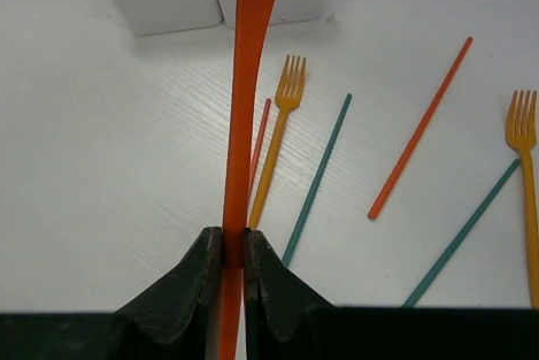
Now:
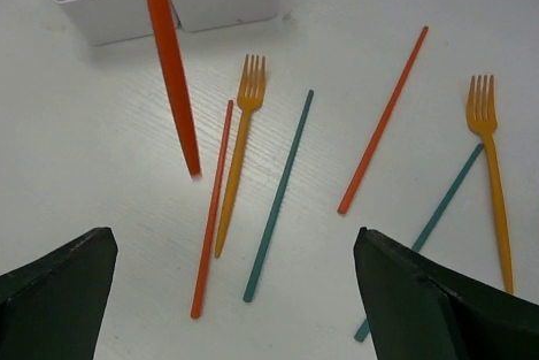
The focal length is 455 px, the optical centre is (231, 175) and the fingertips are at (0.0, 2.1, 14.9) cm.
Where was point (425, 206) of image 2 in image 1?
[456, 217]
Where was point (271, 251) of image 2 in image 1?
[299, 250]
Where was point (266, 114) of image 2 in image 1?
[302, 114]
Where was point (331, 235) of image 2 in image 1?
[359, 239]
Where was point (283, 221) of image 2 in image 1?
[312, 221]
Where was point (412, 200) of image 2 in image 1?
[443, 210]
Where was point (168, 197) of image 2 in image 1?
[200, 189]
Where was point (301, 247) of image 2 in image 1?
[329, 249]
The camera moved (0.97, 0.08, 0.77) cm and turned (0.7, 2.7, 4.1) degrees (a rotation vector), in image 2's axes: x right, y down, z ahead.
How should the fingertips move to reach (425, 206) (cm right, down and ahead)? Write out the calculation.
In image 1: (456, 217)
Lens distortion: small
Without the rotation = (456, 217) rotated by (-0.7, -2.7, -4.1) degrees = (433, 207)
Shift in x = 433 - 425 = 8 px, too small to triangulate
Estimated depth ≈ 36.0 cm
Right of the camera ≈ 15.5 cm
Down from the camera ≈ 2.5 cm
Offset = (right, down, depth) - fingertips = (15.5, 2.5, 36.0) - (0.0, 2.1, 14.9) = (15.5, 0.4, 21.1) cm
Between the fingers? no
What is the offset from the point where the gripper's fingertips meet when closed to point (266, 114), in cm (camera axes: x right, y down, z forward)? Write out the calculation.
In image 1: (302, 114)
Lens distortion: small
Without the rotation = (302, 114) rotated by (-0.7, -2.7, -4.1) degrees = (276, 116)
Shift in x = 276 - 266 = 10 px
Pixels from centre = 276 - 231 = 45 px
Depth = (focal length · move right - pixels from centre · move ahead) / shift = (455 · 0.97 - 45 · 0.77) / 10 = (441.35 - 34.65) / 10 = 406.7 / 10 = 40.7 cm
Right of the camera = (x - centre x) · depth / focal length = (266 - 231) · 40.7 / 455 = 3.1 cm
Down from the camera = (y - centre y) · depth / focal length = (114 - 175) · 40.7 / 455 = -5.5 cm
Offset = (right, down, depth) - fingertips = (3.1, -5.5, 40.7) - (0.0, 2.1, 14.9) = (3.1, -7.6, 25.8) cm
Between the fingers? no
